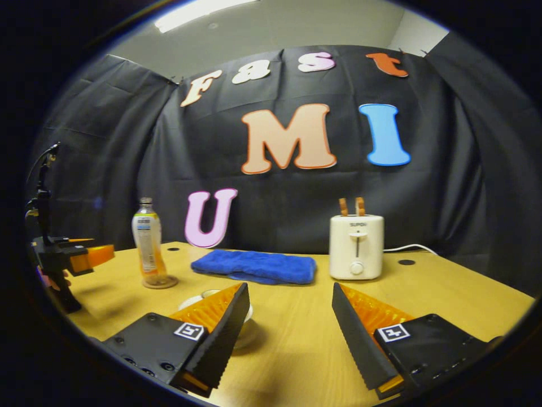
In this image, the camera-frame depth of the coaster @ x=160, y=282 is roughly 34.8 centimeters.
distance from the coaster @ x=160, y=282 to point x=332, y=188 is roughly 66.6 centimeters
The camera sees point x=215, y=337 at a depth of 6.6 centimeters.
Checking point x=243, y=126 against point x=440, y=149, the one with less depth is point x=440, y=149.
